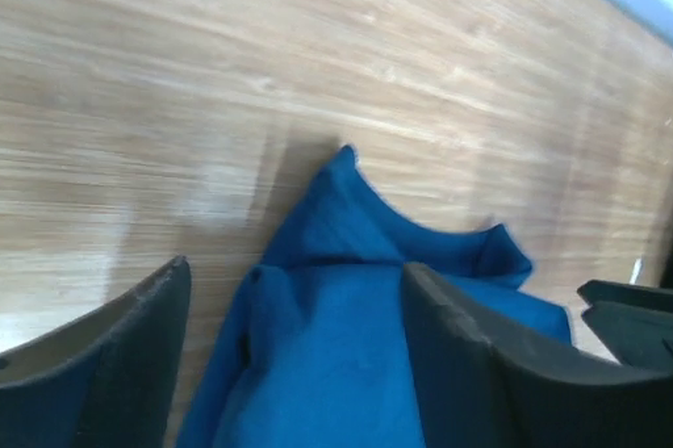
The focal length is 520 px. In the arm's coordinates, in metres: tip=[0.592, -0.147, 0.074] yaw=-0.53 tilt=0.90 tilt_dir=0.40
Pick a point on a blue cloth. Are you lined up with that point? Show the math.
Blue cloth: at (301, 425)
Going straight down, the gripper lands at: (209, 229)
Error right in the picture ≈ 0.016 m
Error up in the picture ≈ -0.068 m
Picture right, in the arm's axes = (cos(yaw), sin(yaw)) = (cos(-0.53), sin(-0.53)) = (0.863, -0.506)
Picture up, in the arm's axes = (-sin(yaw), cos(yaw)) = (0.506, 0.863)
Move = error right * picture right + error up * picture up = 0.016 * (0.863, -0.506) + (-0.068) * (0.506, 0.863) = (-0.021, -0.067) m
New position = tip + move = (0.592, -0.147) + (-0.021, -0.067) = (0.571, -0.214) m
Distance to move = sqrt((-0.021)^2 + (-0.067)^2) = 0.070 m
Lined up (within 0.02 m)? 0.070 >= 0.02, so no
